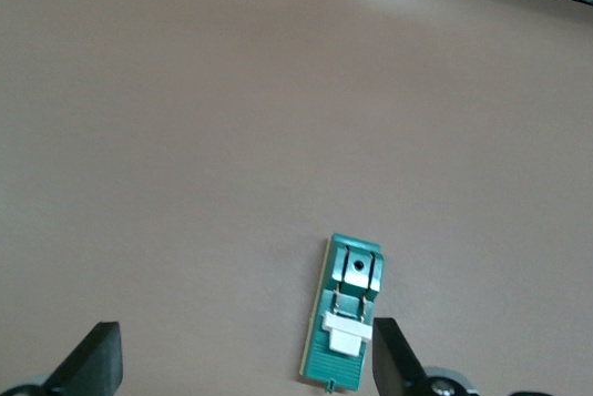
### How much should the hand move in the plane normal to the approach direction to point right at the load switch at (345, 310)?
65 millimetres to the right / 66 millimetres down

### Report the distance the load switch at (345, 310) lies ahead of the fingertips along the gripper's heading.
170 millimetres

